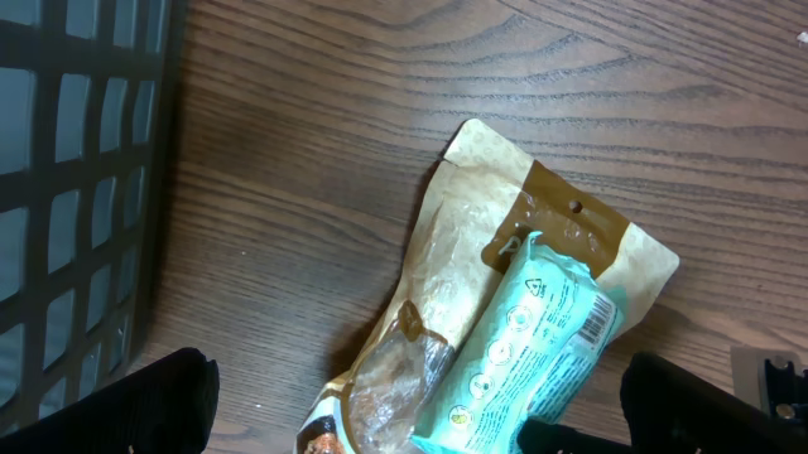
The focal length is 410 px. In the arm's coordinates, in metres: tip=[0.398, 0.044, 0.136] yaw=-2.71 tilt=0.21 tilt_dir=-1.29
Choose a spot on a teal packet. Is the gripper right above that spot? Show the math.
Teal packet: pixel (548, 325)
Where the gripper would land: (396, 225)
Offset right in the picture ≈ 0.073 m
Offset up in the picture ≈ -0.039 m
Picture right, in the arm's axes = (cos(yaw), sin(yaw)) = (cos(-2.71), sin(-2.71)) = (-0.908, -0.418)
Picture up, in the arm's axes = (-sin(yaw), cos(yaw)) = (0.418, -0.908)
Move = offset right · picture right + offset up · picture up = 0.073 · (-0.908, -0.418) + (-0.039) · (0.418, -0.908) = (-0.083, 0.005) m
New position = tip + move = (0.398, 0.044) + (-0.083, 0.005) = (0.315, 0.049) m
Distance to move = √((-0.083)² + 0.005²) = 0.083 m
Lined up (within 0.02 m)? 0.083 ≥ 0.02, so no
